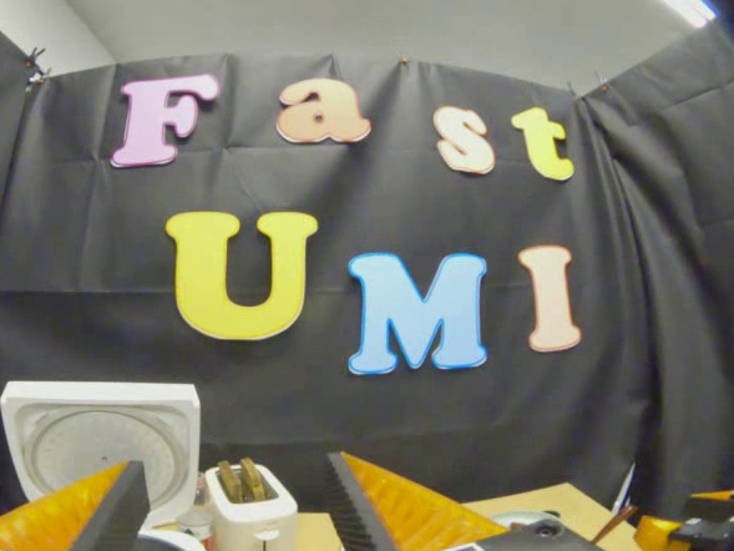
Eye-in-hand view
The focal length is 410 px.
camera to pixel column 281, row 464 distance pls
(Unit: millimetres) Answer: 885 mm
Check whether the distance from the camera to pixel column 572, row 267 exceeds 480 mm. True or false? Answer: True
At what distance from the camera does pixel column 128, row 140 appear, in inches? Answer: 37.3 in
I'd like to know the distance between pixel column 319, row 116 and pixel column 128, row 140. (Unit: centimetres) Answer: 56.8 cm
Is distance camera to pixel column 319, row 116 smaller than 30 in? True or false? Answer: False
